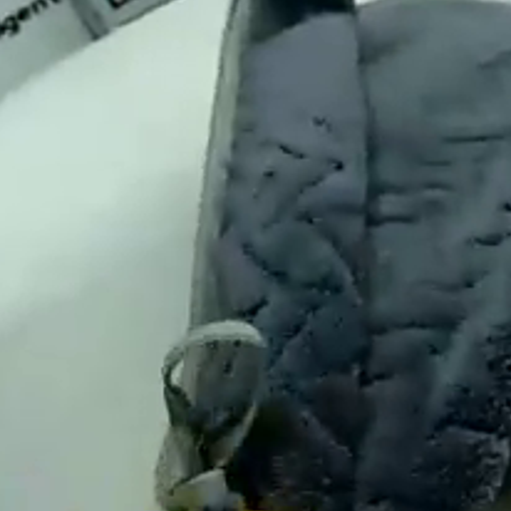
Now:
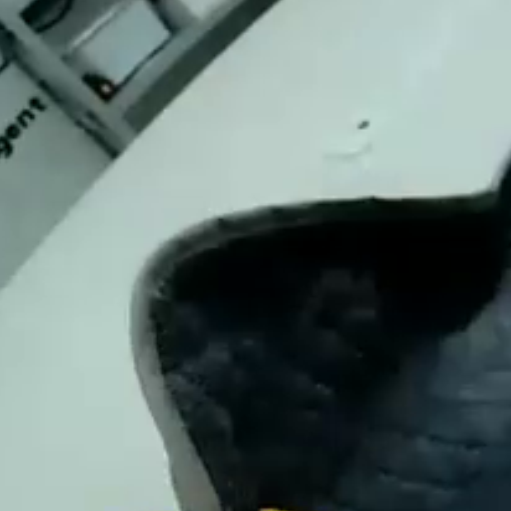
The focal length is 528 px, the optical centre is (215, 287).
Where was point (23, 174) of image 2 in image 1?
[20, 53]
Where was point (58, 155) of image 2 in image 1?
[56, 44]
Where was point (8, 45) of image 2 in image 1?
out of view
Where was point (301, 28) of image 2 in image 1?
out of view
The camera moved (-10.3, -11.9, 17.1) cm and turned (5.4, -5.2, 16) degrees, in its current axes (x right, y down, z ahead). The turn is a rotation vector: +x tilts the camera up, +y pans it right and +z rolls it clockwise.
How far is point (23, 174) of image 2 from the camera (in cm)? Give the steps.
Same point in image 1: (20, 53)
Lens distortion: too large to triangulate
Depth ~ 238.0 cm
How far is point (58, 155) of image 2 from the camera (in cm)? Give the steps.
Same point in image 1: (56, 44)
Lens distortion: too large to triangulate
Depth ~ 242.9 cm
